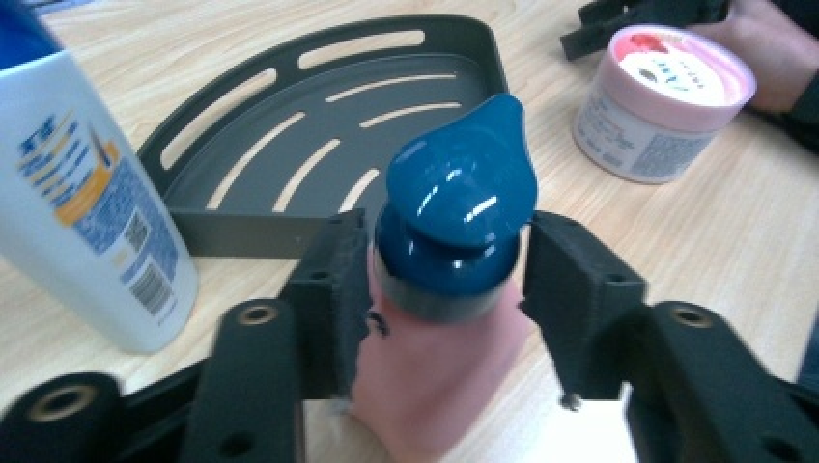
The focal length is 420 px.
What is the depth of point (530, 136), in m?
0.334
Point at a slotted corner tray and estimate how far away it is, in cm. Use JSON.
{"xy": [242, 238], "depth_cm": 23.1}
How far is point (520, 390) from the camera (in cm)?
21.4
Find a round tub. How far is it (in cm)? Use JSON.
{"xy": [663, 101], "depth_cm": 26.0}
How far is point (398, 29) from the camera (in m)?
0.351
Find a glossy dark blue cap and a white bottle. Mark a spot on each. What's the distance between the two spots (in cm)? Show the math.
Glossy dark blue cap: at (462, 207), depth ≈ 8.9 cm
White bottle: at (82, 213), depth ≈ 14.1 cm
Gap in the image plane ≈ 12.2 cm
Depth gap = 14.1 - 8.9 = 5.2 cm
Distance = √(gap in the image plane² + depth gap²) = √(12.2² + 5.2²) = 13.3 cm
